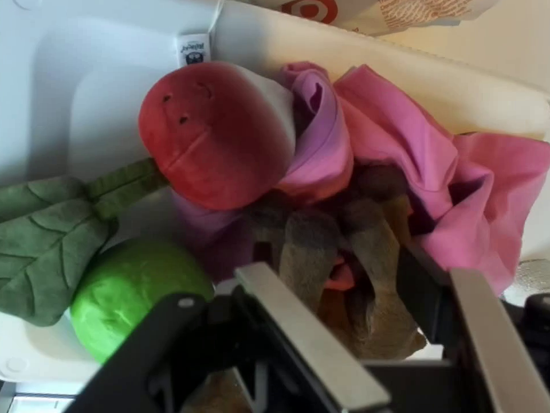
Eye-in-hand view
> What is the distance between the camera and the point at (256, 53)? Answer in a sentence.
I'd estimate 9.3 inches.
> Which is farther from the spot the photo was taken from, the point at (430, 302) or the white plastic bin at pixel (98, 121)? Answer in a sentence.
The white plastic bin at pixel (98, 121) is further away.
> Which is further into the scene, the point at (500, 66) or the point at (509, 341)? Answer in a sentence.
The point at (500, 66) is further.
> What is the distance between the camera and the point at (255, 216)? Answer in a sentence.
It's 9.9 inches away.
> What's the range from the camera to the point at (295, 101)? Tell me briefly.
9.2 inches.
> How far away from the viewer does the point at (132, 182) sit? Tell me briefly.
Depth: 8.2 inches.
> distance from the point at (430, 302) to the white plastic bin at pixel (98, 121)? Tell me briefly.
Somewhere around 7.8 inches.
